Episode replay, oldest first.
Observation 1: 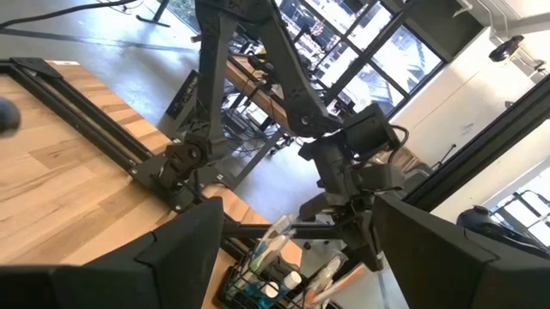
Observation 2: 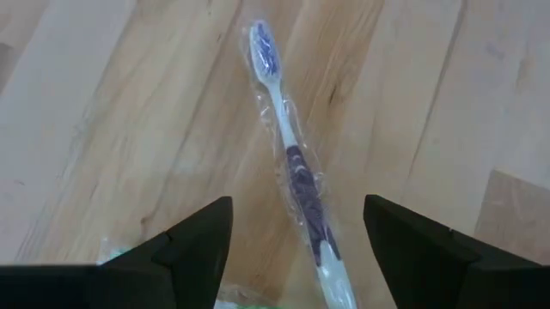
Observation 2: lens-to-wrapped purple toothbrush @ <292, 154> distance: 15 centimetres
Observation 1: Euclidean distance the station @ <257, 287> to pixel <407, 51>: 405 centimetres
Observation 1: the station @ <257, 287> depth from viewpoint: 45 centimetres
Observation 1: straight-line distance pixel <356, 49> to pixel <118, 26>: 282 centimetres
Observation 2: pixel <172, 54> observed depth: 15 centimetres
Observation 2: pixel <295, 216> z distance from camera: 15 centimetres
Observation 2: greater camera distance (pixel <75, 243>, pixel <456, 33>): pixel <456, 33>
